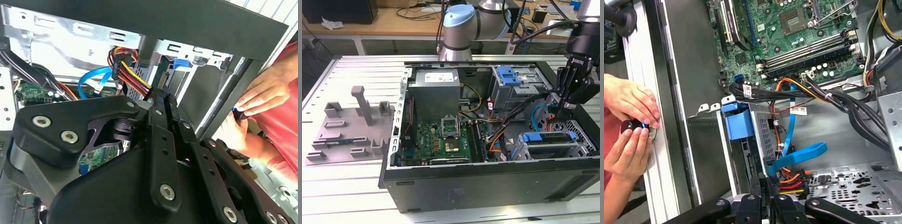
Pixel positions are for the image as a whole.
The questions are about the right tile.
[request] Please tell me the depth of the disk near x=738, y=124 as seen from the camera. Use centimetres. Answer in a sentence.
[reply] In camera coordinates, the disk near x=738, y=124 has a depth of 20.1 cm.
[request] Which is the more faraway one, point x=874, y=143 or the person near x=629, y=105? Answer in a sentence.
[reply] When point x=874, y=143 and the person near x=629, y=105 are compared by camera distance, the farther is the person near x=629, y=105.
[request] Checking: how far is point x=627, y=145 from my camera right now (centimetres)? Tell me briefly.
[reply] The range from the camera to point x=627, y=145 is 40.6 cm.
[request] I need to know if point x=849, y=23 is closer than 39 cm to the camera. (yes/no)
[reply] yes
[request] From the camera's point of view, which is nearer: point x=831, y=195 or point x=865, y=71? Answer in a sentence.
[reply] From the camera's viewpoint, the closer of point x=831, y=195 and point x=865, y=71 is point x=831, y=195.
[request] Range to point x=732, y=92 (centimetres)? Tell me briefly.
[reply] Point x=732, y=92 lies at roughly 29.9 cm from the camera.
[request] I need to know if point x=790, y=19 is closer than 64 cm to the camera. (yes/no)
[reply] yes
